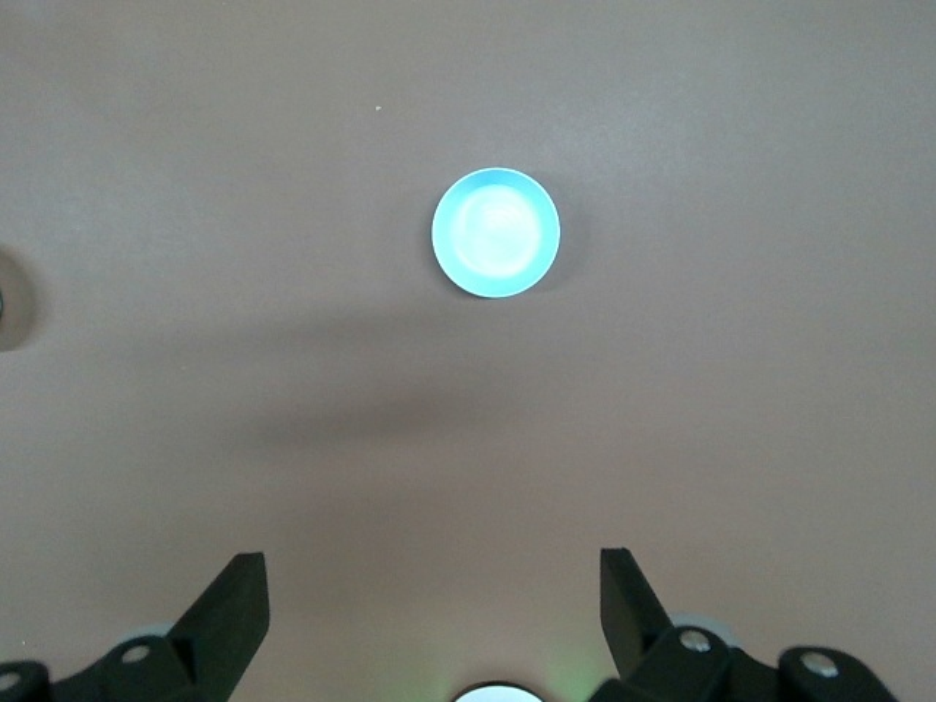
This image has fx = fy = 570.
Find the blue bowl. Give the pixel, then the depth in centimetres.
Answer:
(495,234), 57.1 cm
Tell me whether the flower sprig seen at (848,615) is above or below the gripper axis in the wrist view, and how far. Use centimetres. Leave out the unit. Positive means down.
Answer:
not visible
